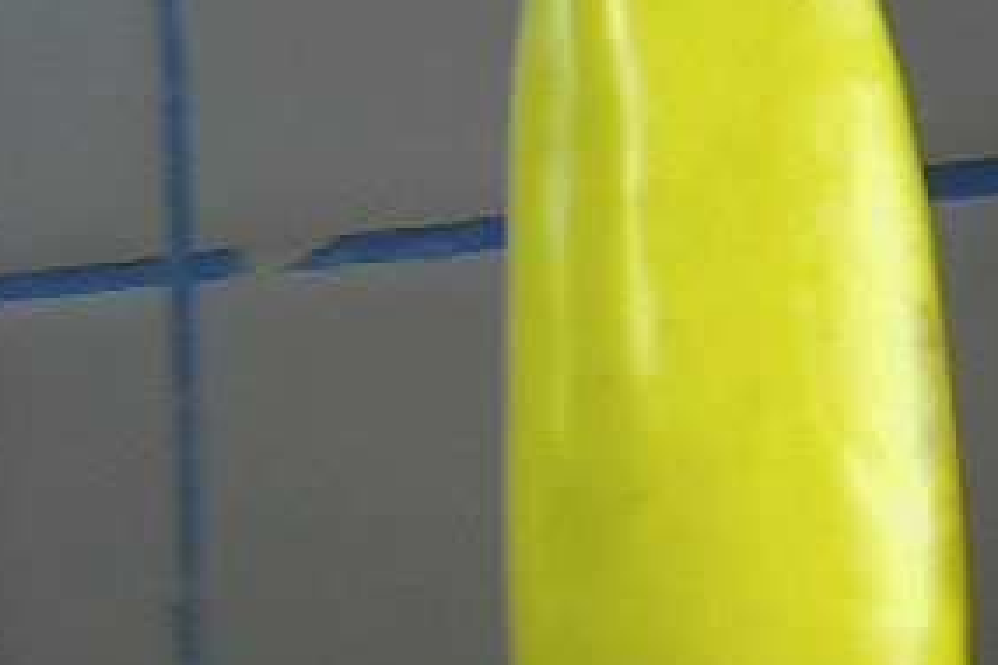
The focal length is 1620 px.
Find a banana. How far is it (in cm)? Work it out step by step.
Location: (737, 519)
Opposite edges: (507, 460), (952, 447)
Size in pixels = √((952 - 507)² + (460 - 447)²) = 445 px
True size ≈ 3.4 cm
Depth = focal length · true size / size in pixels = 1620 · 3.4 / 445 = 12.4 cm
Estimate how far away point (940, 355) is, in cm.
12.7
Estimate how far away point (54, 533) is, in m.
0.556
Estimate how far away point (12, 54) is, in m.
0.581
